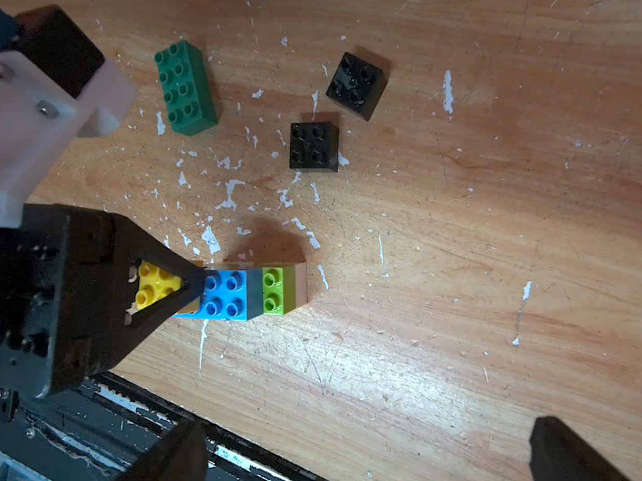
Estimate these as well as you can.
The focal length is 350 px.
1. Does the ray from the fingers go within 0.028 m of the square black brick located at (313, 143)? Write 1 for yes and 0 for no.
0
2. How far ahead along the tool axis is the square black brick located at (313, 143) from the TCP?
198 mm ahead.
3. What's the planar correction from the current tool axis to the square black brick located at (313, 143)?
Shift 42 mm to the left and 31 mm up.
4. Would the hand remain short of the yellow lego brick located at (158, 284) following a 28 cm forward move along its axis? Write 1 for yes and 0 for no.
0
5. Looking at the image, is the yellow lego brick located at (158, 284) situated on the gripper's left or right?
Hmm, left.
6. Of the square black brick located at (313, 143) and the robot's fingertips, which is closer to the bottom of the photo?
The robot's fingertips are closer to the bottom edge than the square black brick located at (313, 143).
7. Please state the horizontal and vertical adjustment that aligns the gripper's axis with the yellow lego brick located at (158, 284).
To center the yellow lego brick located at (158, 284) on the tool axis, the gripper moves 129 mm to the left and 30 mm down.
